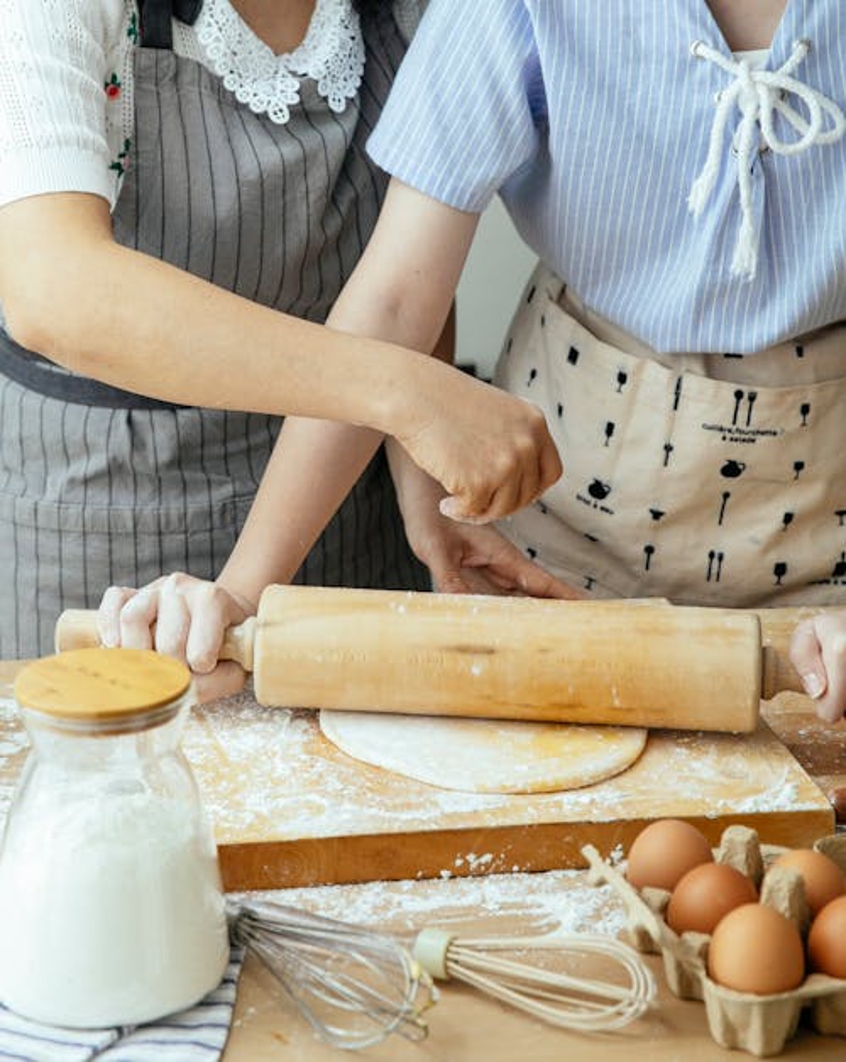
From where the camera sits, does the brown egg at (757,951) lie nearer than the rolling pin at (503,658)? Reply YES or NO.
YES
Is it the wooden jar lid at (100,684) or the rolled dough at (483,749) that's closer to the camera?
Should be the wooden jar lid.
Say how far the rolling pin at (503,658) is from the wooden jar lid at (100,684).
About 0.31 m apart.
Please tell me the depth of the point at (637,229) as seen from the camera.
About 1.46 m from the camera.
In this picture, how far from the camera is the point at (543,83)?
Roughly 1.42 m.
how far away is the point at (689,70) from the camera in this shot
Maybe 1.40 m.
